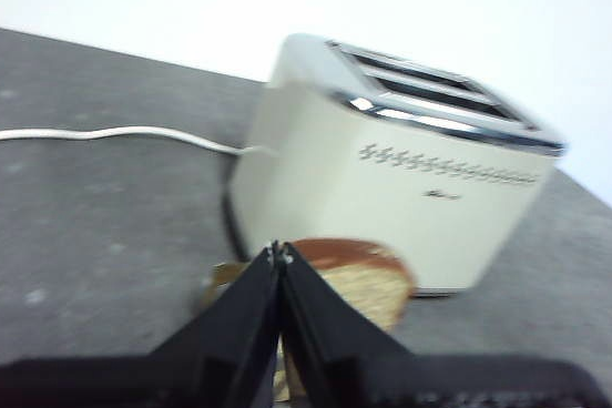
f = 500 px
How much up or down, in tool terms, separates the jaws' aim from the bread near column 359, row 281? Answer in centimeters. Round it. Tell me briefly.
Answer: A correction of 7 cm down.
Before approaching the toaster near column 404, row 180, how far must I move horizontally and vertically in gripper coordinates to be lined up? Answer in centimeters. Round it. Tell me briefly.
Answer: The gripper should go 9 cm right and 7 cm down.
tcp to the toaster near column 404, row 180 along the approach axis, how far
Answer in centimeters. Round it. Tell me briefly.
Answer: Around 22 cm to go.
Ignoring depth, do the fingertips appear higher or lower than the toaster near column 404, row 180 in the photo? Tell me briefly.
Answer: The fingertips are lower in the photo.
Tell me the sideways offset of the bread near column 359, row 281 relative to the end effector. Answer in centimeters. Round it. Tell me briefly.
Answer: About 4 cm right, I think.
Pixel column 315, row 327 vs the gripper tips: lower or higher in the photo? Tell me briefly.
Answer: In the photo, pixel column 315, row 327 appears lower than the gripper tips.
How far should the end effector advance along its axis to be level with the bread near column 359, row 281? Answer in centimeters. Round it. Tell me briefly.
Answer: 9 cm or so.
